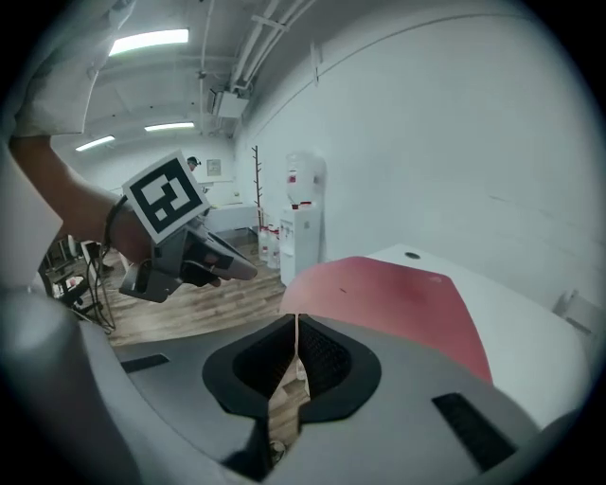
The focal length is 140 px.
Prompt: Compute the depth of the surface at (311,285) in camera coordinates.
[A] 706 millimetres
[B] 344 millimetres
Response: B

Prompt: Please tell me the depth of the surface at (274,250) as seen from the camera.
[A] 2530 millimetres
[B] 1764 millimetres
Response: B

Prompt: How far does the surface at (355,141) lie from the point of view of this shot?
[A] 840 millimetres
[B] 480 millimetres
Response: A

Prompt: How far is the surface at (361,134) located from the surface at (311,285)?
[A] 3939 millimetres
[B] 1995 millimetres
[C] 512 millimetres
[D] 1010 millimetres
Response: D

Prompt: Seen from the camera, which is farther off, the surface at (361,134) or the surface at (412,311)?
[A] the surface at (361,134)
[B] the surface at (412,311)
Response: A

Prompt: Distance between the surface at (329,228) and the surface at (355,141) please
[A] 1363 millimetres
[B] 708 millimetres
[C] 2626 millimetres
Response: B

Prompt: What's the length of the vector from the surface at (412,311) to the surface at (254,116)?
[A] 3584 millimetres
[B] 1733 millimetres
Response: A

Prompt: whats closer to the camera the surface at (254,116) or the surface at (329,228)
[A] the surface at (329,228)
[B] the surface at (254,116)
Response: A

